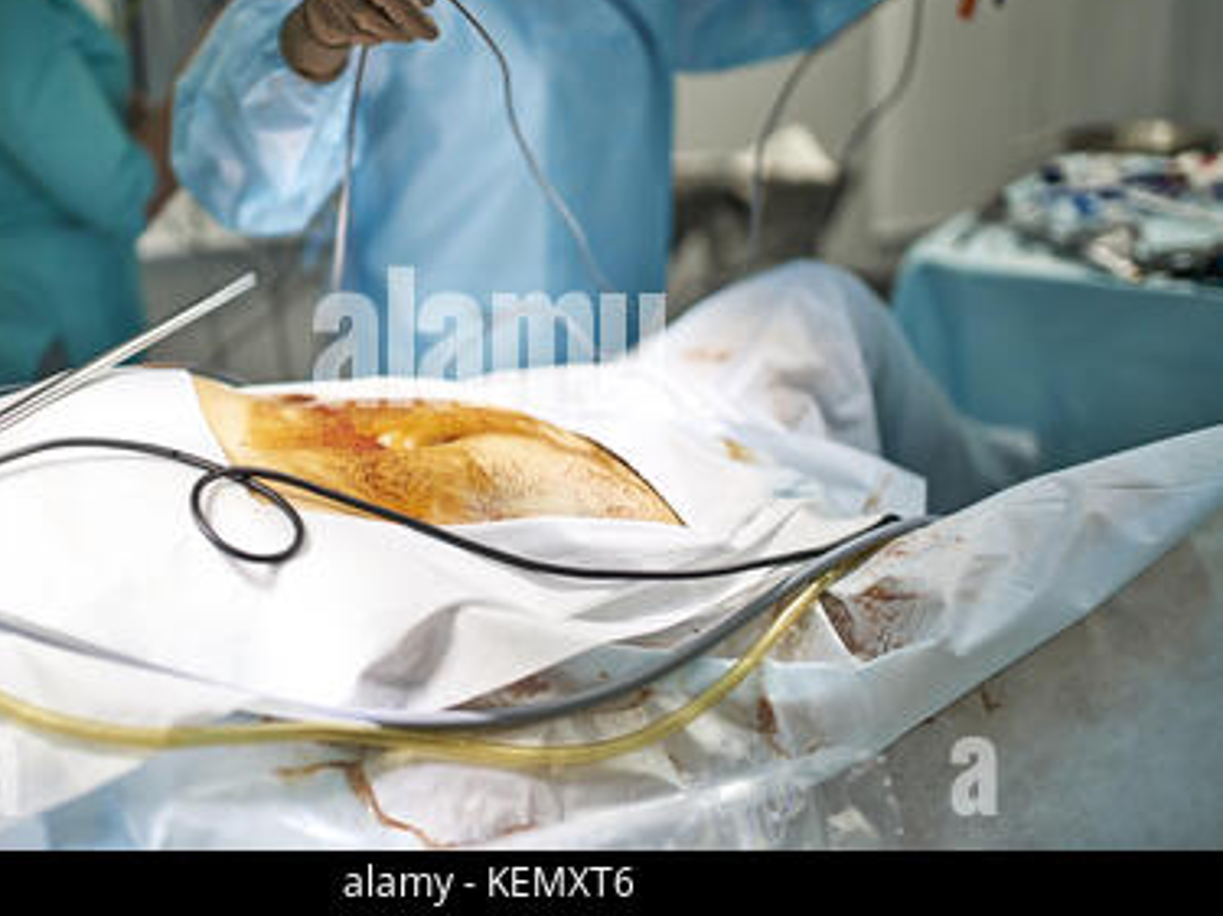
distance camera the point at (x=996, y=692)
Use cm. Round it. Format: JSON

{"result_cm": 103}

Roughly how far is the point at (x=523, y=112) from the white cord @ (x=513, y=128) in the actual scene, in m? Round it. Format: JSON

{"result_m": 0.02}

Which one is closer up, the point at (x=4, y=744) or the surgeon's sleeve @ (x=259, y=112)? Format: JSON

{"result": "point at (x=4, y=744)"}

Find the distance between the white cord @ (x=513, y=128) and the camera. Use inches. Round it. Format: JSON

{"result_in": 59}

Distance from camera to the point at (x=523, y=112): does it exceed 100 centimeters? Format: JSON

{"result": true}

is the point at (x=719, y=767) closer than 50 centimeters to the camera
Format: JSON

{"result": false}

